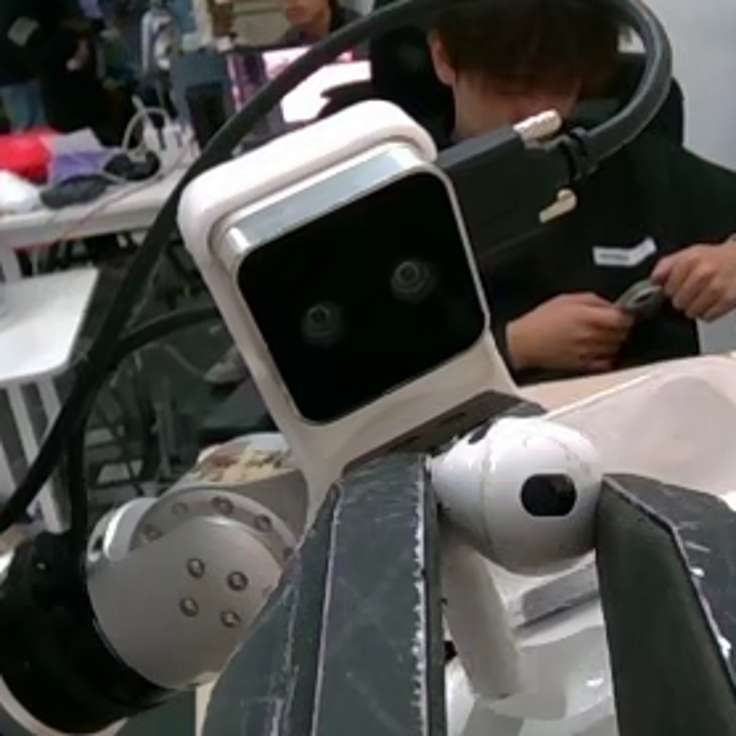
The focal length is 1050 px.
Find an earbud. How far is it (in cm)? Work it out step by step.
Position in the image: (520, 480)
Opposite edges: (490, 423), (561, 565)
Size in pixels = √((561 - 490)² + (565 - 423)²) = 159 px
Real size ≈ 1.5 cm
Depth = focal length × real size / size in pixels = 1050 × 1.5 / 159 = 9.9 cm
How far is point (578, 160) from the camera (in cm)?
19.9
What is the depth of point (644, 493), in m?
0.090
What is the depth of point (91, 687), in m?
0.298
